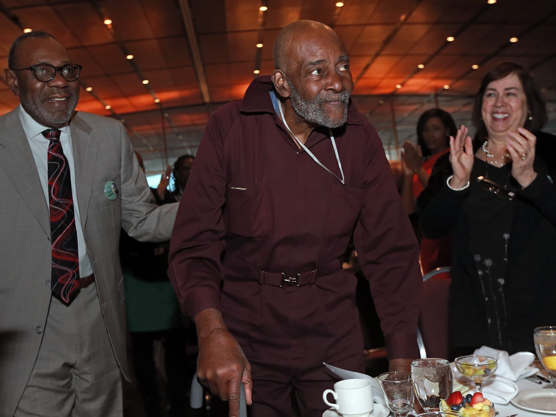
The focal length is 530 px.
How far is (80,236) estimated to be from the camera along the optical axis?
201 centimetres

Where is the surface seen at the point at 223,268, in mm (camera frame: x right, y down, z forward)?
(-175, 193, 1702)

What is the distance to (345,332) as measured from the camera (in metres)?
1.70

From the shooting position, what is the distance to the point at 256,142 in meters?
1.66

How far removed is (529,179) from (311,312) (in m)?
1.02

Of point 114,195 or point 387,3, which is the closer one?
point 114,195

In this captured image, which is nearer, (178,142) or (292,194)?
(292,194)

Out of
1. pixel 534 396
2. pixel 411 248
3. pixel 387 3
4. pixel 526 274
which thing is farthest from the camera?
pixel 387 3

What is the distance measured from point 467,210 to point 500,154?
30 centimetres

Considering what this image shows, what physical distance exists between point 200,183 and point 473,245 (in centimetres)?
118

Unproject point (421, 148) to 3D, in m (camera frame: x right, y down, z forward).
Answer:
(1.05, -0.44, 3.91)

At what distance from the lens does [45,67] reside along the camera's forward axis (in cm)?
203

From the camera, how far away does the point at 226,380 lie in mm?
1089

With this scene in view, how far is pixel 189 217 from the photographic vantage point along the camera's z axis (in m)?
1.52

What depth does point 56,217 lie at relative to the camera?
1959 millimetres

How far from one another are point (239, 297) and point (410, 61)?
370 inches

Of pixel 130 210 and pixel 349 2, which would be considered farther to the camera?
pixel 349 2

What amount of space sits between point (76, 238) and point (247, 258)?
74 centimetres

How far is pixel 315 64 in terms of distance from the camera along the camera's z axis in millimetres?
1578

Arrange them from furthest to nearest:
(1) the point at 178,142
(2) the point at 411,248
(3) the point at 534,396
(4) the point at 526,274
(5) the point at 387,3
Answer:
(1) the point at 178,142
(5) the point at 387,3
(4) the point at 526,274
(2) the point at 411,248
(3) the point at 534,396

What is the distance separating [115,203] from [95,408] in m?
0.79

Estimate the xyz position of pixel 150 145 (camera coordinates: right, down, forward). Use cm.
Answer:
(-262, -129, 1096)

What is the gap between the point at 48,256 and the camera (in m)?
1.90
